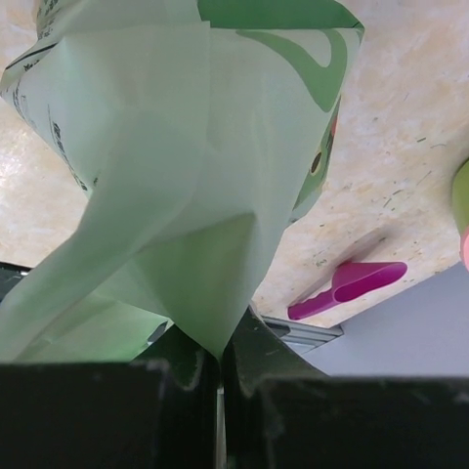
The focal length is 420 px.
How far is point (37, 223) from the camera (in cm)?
36.9
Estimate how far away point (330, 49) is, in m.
0.12
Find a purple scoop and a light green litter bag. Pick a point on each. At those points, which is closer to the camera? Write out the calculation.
Purple scoop: pixel (360, 277), depth: about 58.0 cm
Light green litter bag: pixel (179, 100), depth: about 8.5 cm
Compare the depths: 8.5 < 58.0
Closer to the camera: light green litter bag
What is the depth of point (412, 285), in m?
0.82
